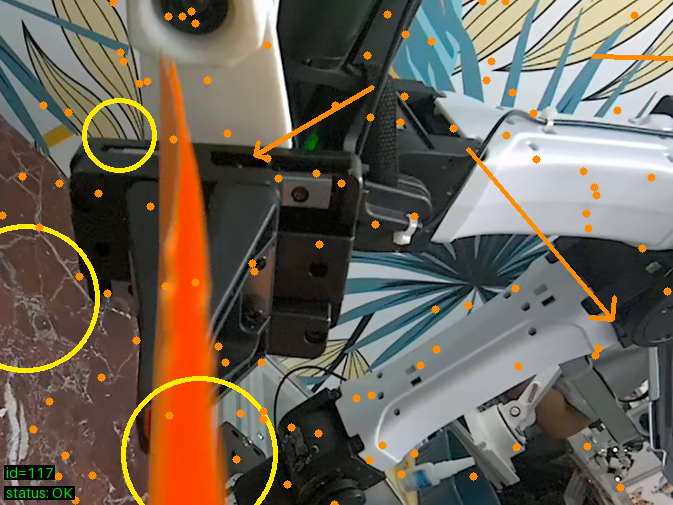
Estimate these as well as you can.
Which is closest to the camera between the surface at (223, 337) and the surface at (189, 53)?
the surface at (189, 53)
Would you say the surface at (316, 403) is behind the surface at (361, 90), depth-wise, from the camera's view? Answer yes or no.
yes
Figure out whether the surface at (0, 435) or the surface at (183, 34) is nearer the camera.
the surface at (183, 34)
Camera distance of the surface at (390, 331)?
90.5 cm
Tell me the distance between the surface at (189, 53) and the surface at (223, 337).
8.4 cm
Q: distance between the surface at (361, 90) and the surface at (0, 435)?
31.5 cm
